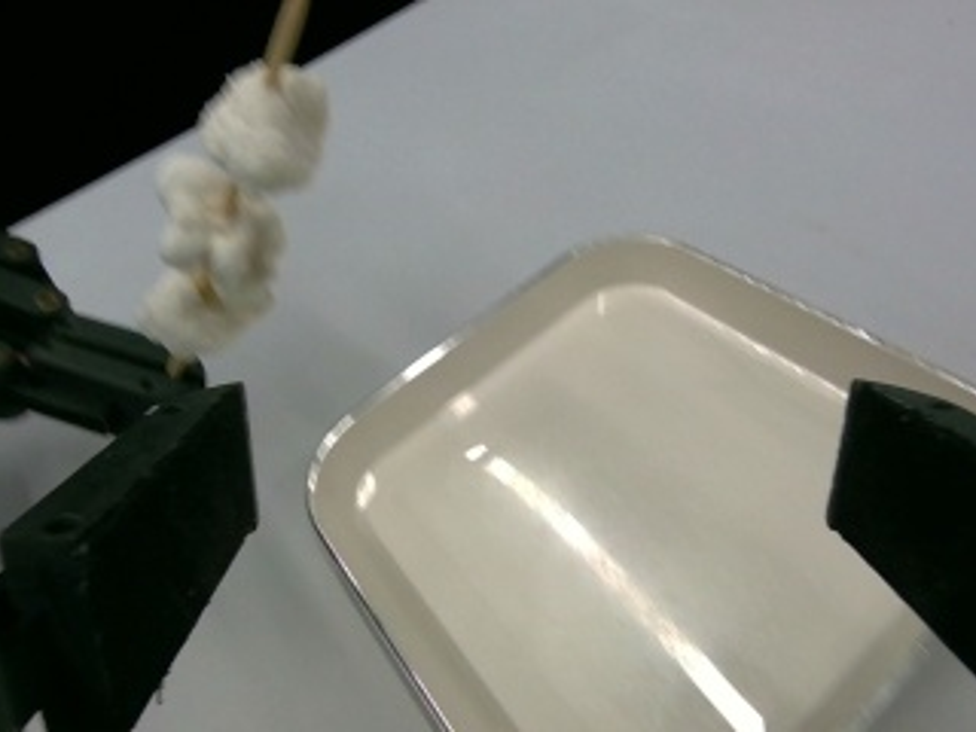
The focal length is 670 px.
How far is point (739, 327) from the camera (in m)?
0.214
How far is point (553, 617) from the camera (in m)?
0.171
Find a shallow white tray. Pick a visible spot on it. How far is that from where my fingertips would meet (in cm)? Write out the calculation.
Where the fingertips would meet: pixel (532, 404), depth: about 11.2 cm
Shallow white tray: pixel (568, 489), depth: about 19.5 cm
Ahead = object depth - fingertip depth = 19.5 - 11.2 = 8.3 cm
Right of the fingertips: about 1.7 cm
Down from the fingertips: about 3.0 cm
Total distance = sqrt(ahead^2 + right^2 + down^2) = sqrt(8.3^2 + 1.7^2 + 3.0^2) = 9.0 cm
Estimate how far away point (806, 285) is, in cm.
22.3
